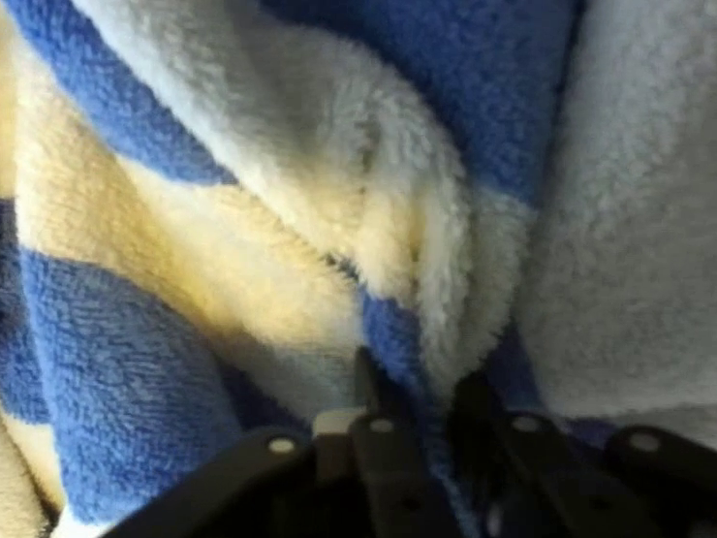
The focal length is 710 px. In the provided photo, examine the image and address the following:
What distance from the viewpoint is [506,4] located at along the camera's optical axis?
5.35 inches

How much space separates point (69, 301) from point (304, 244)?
5.2cm

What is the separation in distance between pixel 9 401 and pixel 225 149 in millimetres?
117

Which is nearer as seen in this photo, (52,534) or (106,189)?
(106,189)

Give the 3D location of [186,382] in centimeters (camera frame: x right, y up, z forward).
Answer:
(-3.7, -2.5, 15.1)

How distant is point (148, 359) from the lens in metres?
0.148

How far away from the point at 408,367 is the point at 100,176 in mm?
75

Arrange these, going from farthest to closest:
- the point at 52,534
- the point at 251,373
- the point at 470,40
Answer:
the point at 52,534 > the point at 251,373 > the point at 470,40

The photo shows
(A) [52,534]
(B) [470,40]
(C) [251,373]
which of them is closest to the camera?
(B) [470,40]

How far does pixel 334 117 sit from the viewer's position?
0.135 metres

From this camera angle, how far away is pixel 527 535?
12.1cm

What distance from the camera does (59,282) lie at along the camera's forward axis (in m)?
0.147

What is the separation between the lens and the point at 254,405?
0.165 meters

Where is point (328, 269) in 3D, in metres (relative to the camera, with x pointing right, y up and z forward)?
(-0.006, 0.000, 0.146)

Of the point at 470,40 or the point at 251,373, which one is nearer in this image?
the point at 470,40

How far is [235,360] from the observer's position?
16.2cm

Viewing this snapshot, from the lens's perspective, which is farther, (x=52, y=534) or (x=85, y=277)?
(x=52, y=534)

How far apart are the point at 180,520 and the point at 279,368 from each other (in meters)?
0.065

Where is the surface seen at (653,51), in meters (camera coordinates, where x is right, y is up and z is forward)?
(0.053, 0.039, 0.137)

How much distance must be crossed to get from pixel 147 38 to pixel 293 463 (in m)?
0.077

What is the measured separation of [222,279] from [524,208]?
6.5 cm

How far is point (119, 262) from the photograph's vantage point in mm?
148

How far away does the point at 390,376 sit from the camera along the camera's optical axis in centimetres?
14.7
